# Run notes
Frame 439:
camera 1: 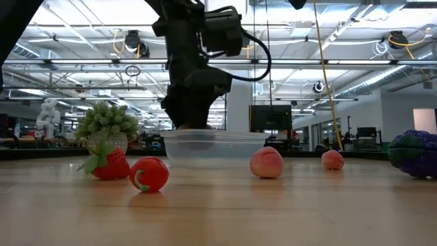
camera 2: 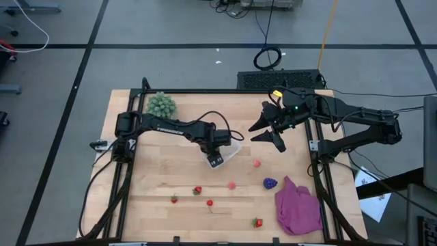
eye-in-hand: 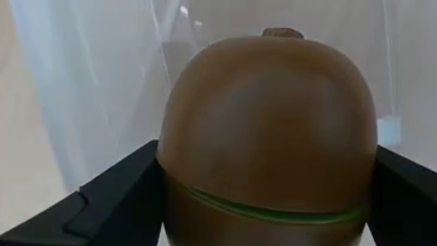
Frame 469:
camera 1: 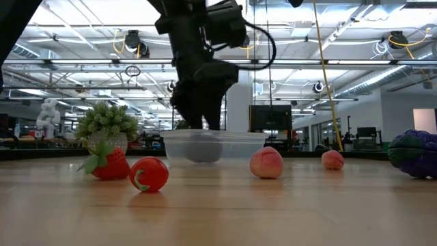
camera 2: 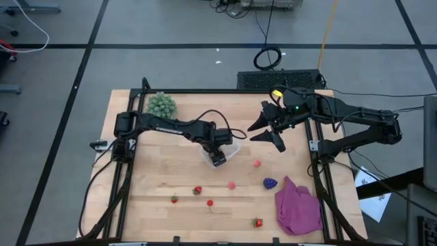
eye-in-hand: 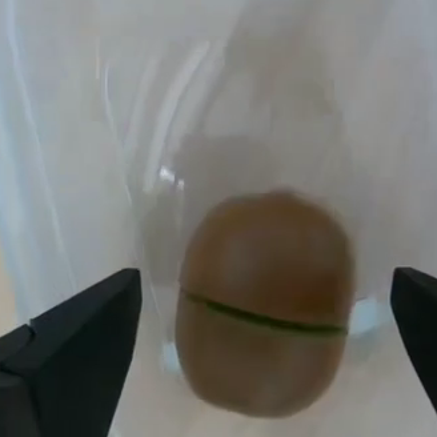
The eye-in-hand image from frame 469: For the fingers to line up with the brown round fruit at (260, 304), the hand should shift 0.3 cm to the left.
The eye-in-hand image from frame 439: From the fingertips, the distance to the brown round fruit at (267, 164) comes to 2.9 cm.
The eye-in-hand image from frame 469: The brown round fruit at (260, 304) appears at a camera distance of 11.0 cm.
